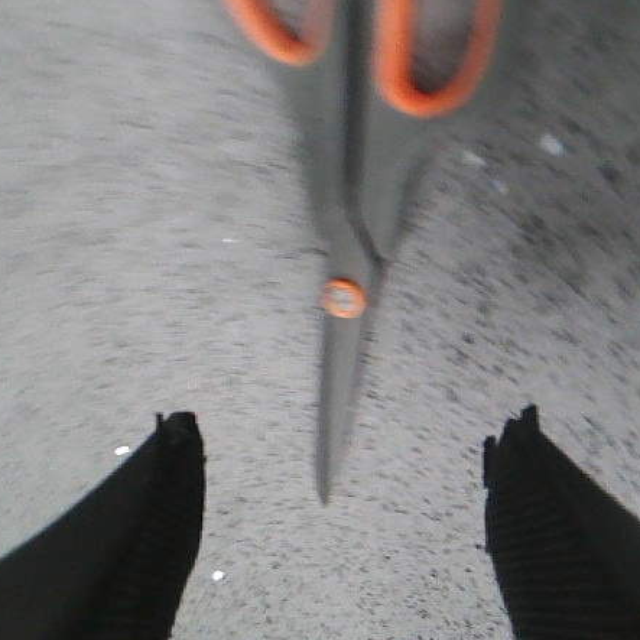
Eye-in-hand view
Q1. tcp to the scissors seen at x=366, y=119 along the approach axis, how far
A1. 0.074 meters

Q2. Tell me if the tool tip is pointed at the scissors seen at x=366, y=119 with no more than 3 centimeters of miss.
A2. no

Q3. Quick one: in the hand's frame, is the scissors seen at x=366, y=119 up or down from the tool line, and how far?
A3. up by 0.045 meters

